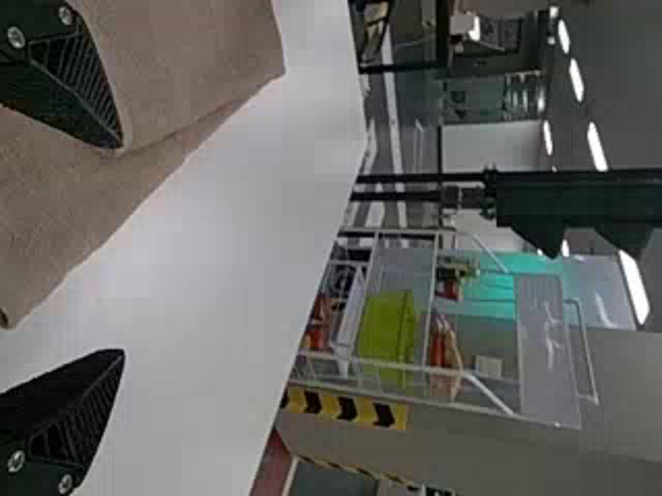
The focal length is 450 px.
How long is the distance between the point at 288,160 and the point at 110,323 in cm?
40.7

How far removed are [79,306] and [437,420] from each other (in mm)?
2162

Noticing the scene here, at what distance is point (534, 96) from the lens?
962.5 cm

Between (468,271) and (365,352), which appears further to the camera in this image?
(468,271)

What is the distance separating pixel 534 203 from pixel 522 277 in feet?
1.24

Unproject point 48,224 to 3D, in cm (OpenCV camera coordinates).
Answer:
(-17.7, -1.5, 26.6)

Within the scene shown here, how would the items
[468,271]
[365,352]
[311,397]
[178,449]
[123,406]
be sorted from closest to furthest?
[123,406] → [178,449] → [365,352] → [468,271] → [311,397]

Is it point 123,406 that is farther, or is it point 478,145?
point 478,145

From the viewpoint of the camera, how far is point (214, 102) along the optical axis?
1.419ft

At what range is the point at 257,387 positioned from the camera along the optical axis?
602 millimetres

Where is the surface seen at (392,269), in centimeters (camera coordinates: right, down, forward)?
(31.2, 11.3, 237.6)

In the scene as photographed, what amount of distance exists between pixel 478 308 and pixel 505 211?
0.61 meters

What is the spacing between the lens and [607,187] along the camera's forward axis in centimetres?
215.3

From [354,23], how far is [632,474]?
2482 mm

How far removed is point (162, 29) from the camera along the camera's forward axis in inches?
14.49

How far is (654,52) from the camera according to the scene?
504.5 cm

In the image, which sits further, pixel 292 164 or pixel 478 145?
pixel 478 145

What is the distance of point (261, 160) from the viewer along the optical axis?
1.967 ft

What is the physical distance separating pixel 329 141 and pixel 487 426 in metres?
1.79

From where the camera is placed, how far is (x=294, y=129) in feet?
2.31

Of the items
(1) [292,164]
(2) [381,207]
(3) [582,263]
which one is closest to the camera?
(1) [292,164]

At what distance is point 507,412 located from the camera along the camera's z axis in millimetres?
1700

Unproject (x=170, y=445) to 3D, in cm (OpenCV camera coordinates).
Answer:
(-15.6, 19.3, 42.5)
